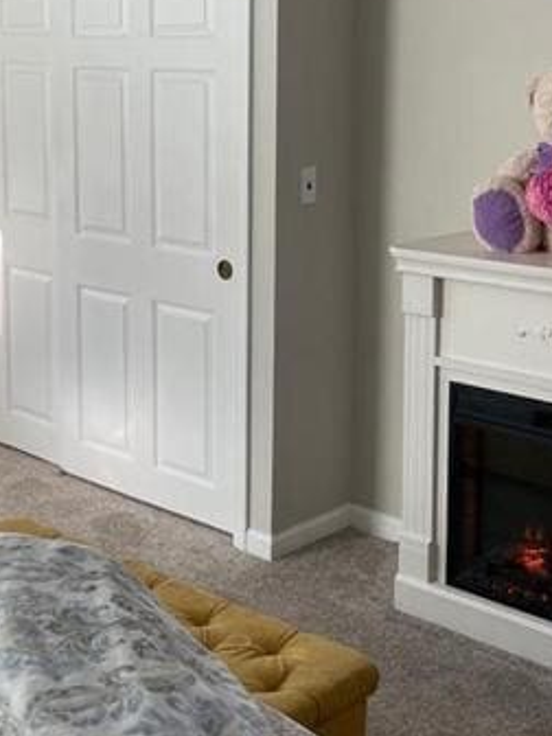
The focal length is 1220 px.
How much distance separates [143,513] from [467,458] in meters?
1.31

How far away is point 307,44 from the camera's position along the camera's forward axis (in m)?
3.71

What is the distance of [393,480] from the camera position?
4.12 m

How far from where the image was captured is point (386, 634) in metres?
3.53

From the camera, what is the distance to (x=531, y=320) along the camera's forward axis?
3.26 metres

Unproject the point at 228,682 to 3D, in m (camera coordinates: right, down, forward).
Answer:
(-0.07, 0.42, 1.72)

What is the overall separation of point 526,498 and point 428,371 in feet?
1.41

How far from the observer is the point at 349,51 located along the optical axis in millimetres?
3873

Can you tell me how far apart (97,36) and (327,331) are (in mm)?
1310

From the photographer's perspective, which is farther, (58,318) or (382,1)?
(58,318)

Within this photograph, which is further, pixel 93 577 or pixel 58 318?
pixel 58 318

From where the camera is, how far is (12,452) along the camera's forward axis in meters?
4.88

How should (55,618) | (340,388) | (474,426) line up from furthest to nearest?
(340,388) → (474,426) → (55,618)

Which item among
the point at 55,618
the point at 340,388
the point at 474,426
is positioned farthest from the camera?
the point at 340,388

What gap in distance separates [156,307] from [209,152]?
1.98 feet

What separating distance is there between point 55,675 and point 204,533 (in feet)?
8.40

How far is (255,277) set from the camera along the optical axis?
383 centimetres

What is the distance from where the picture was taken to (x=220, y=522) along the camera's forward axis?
416 cm

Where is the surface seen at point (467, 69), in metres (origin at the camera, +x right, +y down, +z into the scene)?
(0.58, -0.91, 3.69)

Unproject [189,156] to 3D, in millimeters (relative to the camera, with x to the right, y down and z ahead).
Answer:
(-284, -696, 3972)

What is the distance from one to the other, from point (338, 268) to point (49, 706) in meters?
2.63

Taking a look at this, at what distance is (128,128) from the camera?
4.14 meters

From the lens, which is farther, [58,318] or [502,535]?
[58,318]
